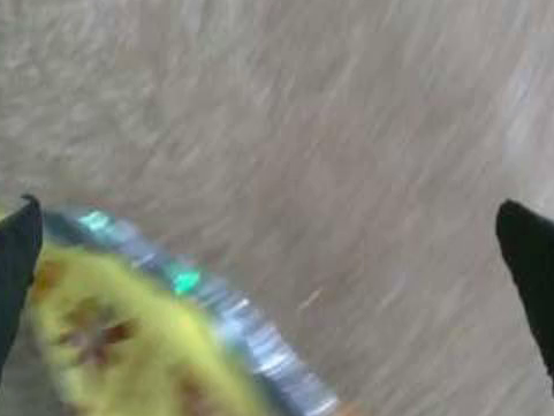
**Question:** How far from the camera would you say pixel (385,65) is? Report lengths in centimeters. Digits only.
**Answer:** 22.0

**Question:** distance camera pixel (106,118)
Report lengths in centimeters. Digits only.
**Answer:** 19.7

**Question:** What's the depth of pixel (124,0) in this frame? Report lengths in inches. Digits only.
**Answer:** 8.1

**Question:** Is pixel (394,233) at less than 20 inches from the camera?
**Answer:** Yes

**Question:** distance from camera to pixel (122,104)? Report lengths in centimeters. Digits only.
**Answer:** 19.9

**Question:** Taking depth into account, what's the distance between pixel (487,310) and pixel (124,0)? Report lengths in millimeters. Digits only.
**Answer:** 158

